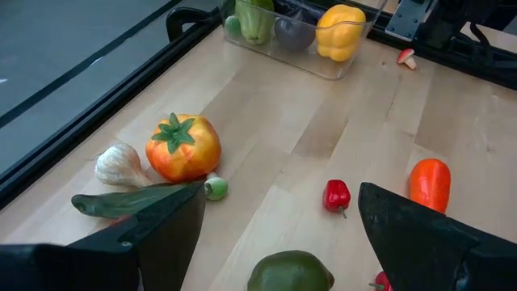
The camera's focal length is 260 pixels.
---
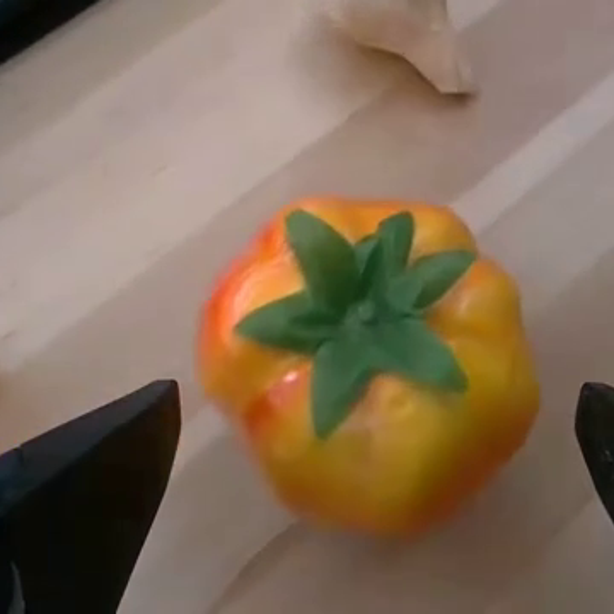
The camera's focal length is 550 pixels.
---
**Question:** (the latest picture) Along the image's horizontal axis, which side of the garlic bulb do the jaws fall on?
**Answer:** left

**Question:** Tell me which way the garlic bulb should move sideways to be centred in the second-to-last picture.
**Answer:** right

